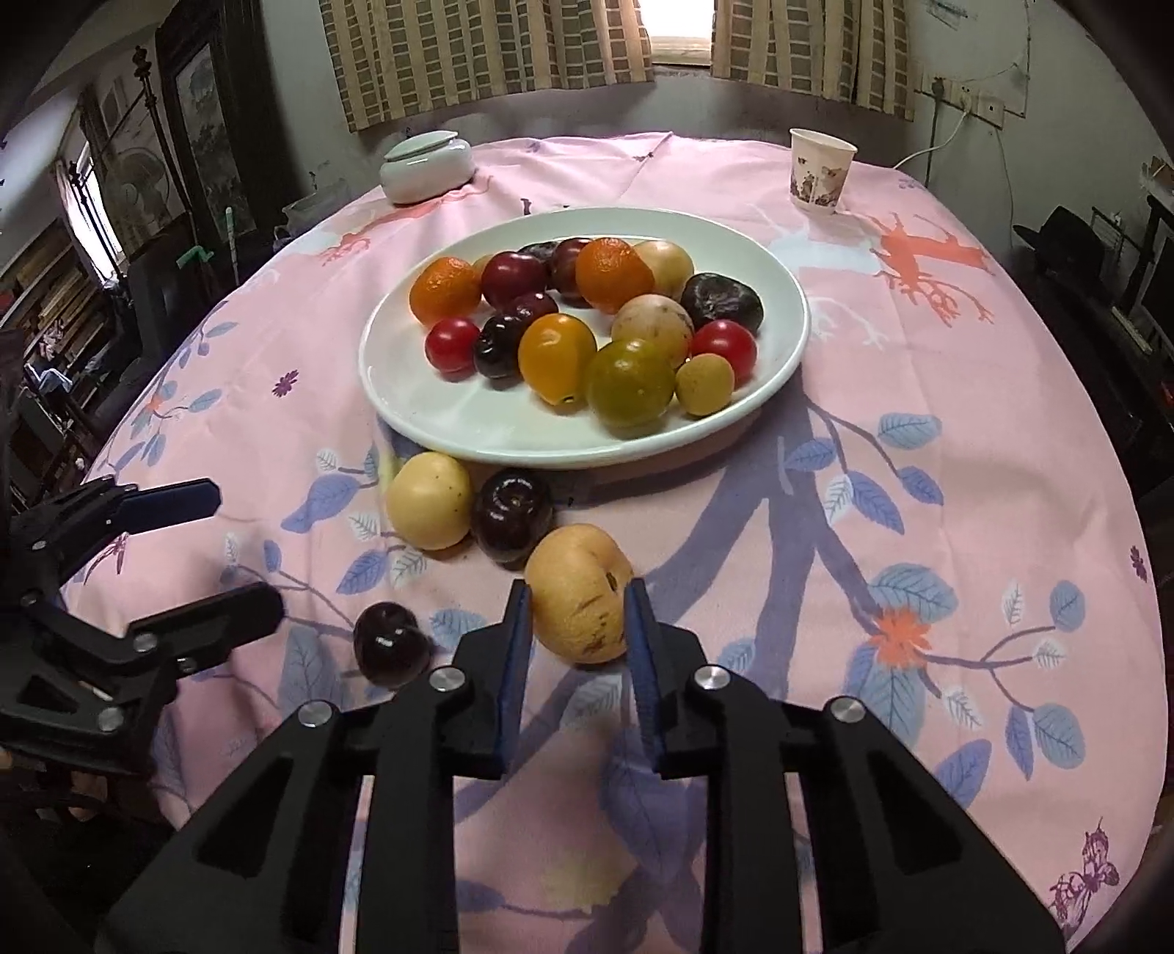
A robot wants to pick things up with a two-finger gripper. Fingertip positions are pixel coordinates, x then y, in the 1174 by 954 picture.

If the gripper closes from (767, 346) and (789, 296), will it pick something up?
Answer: No

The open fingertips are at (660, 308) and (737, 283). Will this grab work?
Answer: No

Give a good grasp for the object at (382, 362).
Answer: [[560, 299], [668, 285]]

